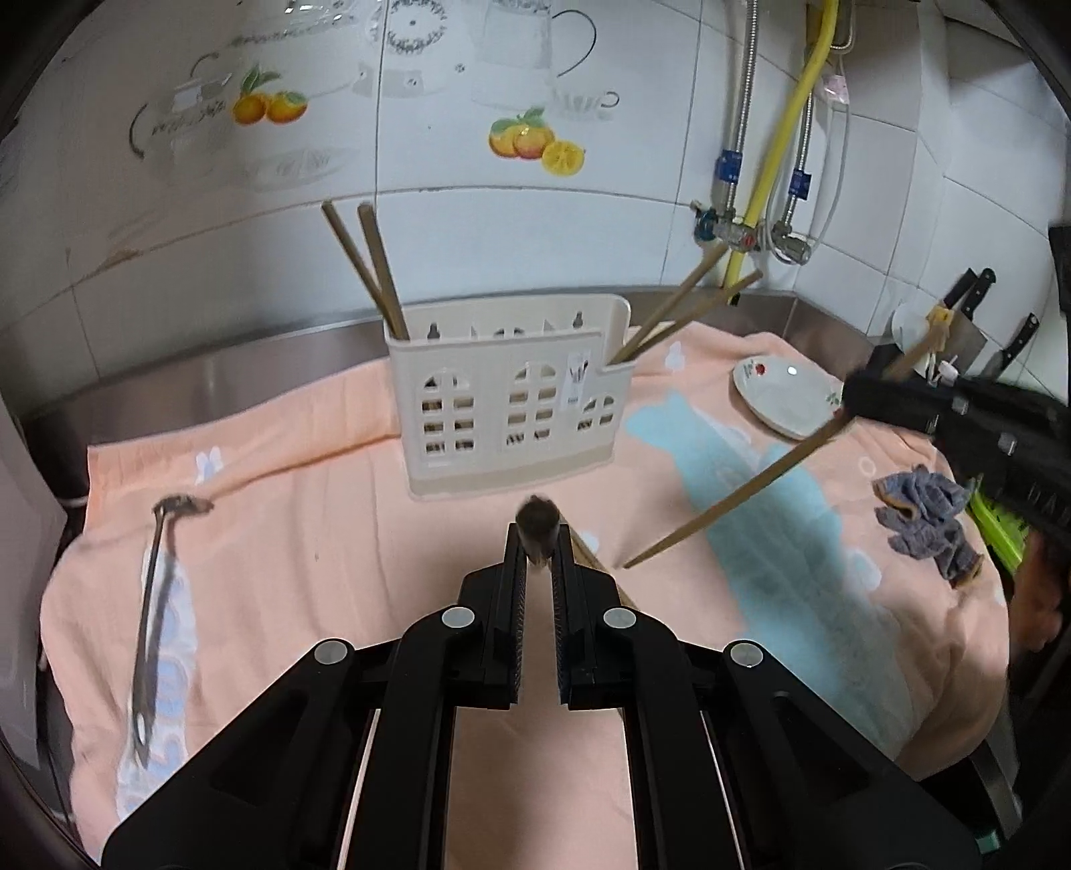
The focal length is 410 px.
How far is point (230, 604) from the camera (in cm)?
21.9
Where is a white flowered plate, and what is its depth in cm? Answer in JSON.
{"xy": [794, 397], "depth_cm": 50.2}
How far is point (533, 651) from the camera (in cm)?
23.6
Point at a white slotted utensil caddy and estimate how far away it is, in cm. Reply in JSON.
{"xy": [507, 394], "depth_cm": 28.9}
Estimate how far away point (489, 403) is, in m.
0.290
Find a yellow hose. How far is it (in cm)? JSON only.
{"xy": [764, 189], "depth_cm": 41.2}
